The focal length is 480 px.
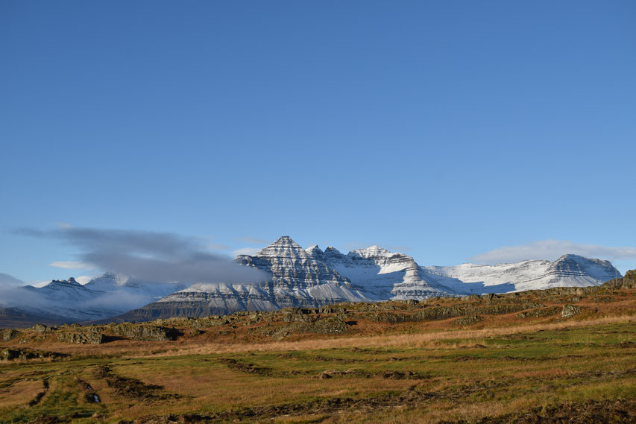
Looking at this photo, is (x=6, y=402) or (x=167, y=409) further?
(x=6, y=402)

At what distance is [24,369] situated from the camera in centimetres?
6988

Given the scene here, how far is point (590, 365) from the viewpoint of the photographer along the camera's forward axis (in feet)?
115

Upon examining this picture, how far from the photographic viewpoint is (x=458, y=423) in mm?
20859

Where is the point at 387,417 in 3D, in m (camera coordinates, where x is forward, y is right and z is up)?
(23.86, 3.44, -10.21)

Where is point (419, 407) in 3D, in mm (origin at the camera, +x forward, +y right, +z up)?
(26234, 5530, -10654)

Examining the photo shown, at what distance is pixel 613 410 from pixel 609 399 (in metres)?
2.34

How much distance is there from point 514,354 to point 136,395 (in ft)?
116

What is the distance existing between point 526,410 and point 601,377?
11084 mm

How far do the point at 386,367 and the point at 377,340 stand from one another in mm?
29556

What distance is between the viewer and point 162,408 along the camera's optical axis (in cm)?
3400

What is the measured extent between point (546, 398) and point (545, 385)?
546cm

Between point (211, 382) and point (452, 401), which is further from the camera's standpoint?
point (211, 382)

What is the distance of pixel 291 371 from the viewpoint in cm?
5034

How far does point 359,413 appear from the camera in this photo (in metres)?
26.0

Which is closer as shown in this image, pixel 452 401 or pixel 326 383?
pixel 452 401

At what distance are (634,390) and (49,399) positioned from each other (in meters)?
44.1

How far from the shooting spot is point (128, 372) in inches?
2378

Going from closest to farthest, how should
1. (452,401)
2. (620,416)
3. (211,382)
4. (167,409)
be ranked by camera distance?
(620,416)
(452,401)
(167,409)
(211,382)

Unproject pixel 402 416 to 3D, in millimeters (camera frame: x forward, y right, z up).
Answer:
(23641, 4141, -10041)

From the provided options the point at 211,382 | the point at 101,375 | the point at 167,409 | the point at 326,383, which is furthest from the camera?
the point at 101,375

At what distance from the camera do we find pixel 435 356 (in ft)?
166

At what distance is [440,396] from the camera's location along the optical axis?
2948cm
